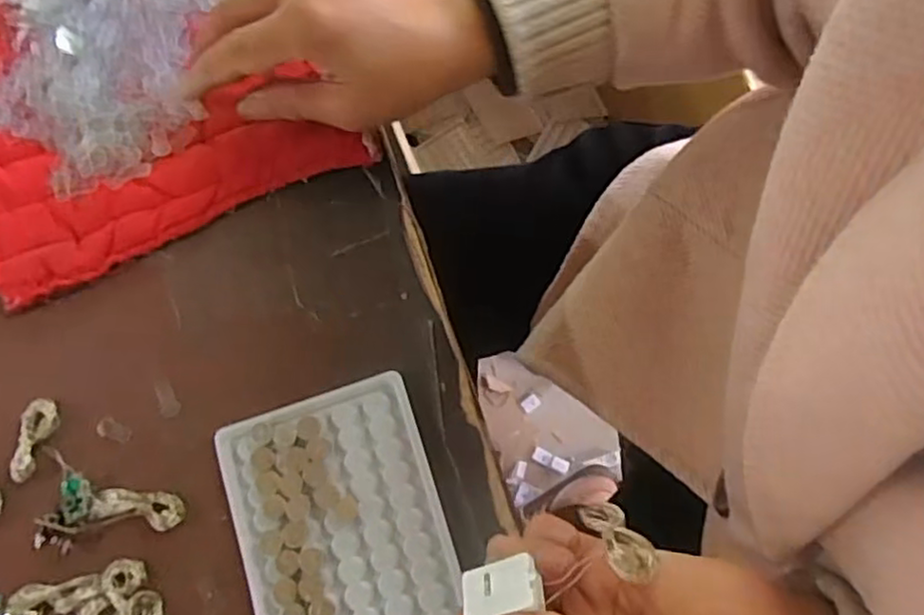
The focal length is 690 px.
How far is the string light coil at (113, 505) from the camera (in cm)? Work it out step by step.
Opposite edges: (58, 490), (184, 519)
Physical span ~ 6.1 cm
Span in pixels = sqrt((184 - 58)**2 + (519 - 490)**2) = 129 px
Depth = focal length * physical span / span in pixels = 690 * 6.1 / 129 = 32.6 cm
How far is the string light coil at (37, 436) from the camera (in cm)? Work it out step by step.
Opposite edges: (52, 400), (10, 480)
Physical span ~ 4.5 cm
Span in pixels = sqrt((52 - 10)**2 + (480 - 400)**2) = 90 px
Depth = focal length * physical span / span in pixels = 690 * 4.5 / 90 = 34.5 cm
